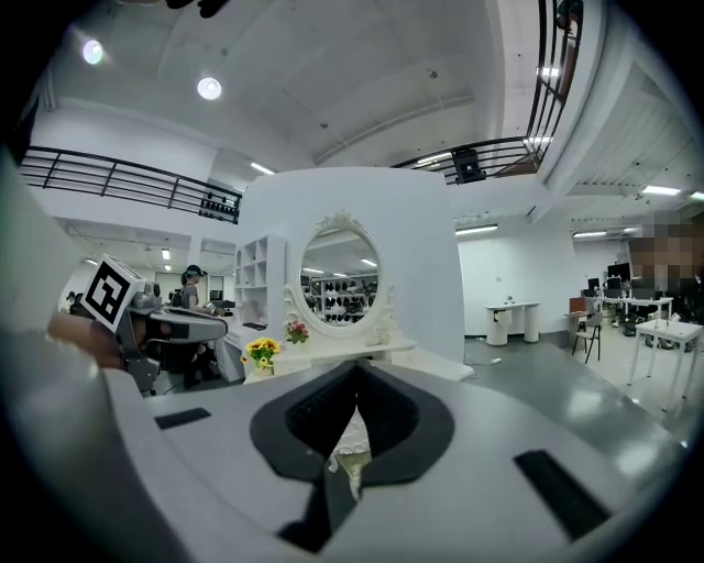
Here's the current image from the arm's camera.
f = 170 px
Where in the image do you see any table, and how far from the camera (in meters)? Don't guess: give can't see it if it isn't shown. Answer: x=375, y=353, 0.83 m
